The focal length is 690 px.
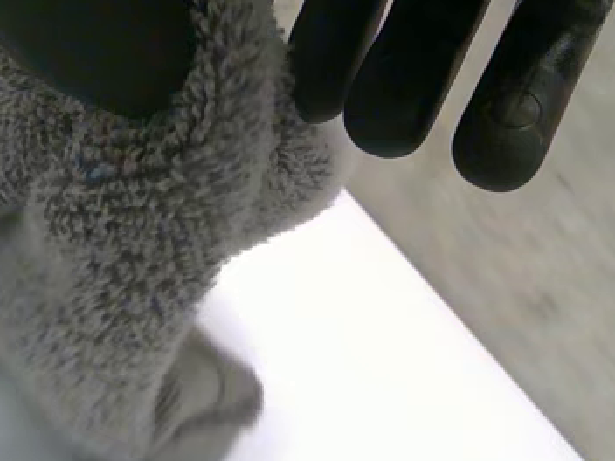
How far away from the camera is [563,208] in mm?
655

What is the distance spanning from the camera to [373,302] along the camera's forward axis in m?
0.631

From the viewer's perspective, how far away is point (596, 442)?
663 millimetres

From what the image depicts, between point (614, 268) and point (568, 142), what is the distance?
0.122m

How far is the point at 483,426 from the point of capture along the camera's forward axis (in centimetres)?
61.0

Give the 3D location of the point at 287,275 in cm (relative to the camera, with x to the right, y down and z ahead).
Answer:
(-1.7, 3.6, 58.0)

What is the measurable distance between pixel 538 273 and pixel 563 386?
109 millimetres

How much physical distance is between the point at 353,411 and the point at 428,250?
243 mm

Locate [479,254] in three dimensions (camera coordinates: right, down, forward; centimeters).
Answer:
(17.1, 2.3, 69.7)

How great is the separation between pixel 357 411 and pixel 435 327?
16.8cm

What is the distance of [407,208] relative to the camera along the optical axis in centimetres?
72.8

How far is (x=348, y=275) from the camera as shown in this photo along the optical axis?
2.087ft

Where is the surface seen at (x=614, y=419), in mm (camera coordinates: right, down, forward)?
(282, 173, 654)

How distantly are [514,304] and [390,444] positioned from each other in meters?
0.229

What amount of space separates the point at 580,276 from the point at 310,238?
0.840ft

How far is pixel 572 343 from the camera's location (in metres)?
0.664

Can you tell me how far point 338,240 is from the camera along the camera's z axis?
0.666m

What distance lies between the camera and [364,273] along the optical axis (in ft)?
2.145
